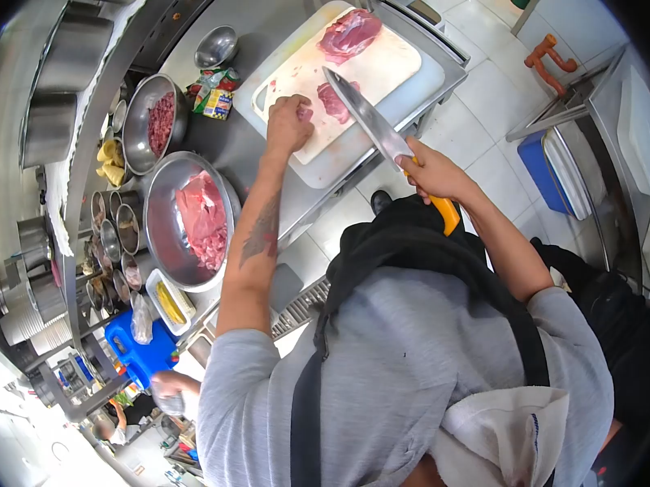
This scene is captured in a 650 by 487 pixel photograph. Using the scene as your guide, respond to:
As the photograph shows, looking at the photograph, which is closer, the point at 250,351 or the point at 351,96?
the point at 250,351

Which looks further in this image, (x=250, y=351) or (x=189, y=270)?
(x=189, y=270)

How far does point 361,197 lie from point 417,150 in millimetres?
1001

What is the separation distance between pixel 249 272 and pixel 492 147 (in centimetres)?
145.7

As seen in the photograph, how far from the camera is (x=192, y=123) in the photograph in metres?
0.609

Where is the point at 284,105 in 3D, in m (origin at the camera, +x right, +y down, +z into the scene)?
(-0.073, -0.261, 0.414)

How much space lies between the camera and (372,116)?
1.278ft

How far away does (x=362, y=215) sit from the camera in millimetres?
1374

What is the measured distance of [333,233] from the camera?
1437mm

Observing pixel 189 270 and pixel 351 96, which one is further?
pixel 189 270

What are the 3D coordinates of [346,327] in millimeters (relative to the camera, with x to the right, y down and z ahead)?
(25, 96, 273)

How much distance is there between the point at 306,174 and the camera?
0.522 metres

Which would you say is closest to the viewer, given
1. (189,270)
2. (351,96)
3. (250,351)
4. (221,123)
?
(250,351)

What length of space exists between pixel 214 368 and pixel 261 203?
0.838ft

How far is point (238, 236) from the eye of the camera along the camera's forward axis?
375mm

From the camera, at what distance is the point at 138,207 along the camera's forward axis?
745mm

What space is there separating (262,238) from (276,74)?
40.1 centimetres

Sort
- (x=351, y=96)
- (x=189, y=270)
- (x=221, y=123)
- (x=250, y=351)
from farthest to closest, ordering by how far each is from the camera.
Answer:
(x=189, y=270) → (x=221, y=123) → (x=351, y=96) → (x=250, y=351)

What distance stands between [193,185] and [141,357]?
74.0 cm

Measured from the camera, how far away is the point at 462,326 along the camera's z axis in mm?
214

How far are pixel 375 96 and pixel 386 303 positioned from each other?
0.398 m

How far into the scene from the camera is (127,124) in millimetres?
580

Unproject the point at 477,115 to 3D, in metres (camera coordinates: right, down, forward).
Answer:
(0.881, -0.741, 1.092)
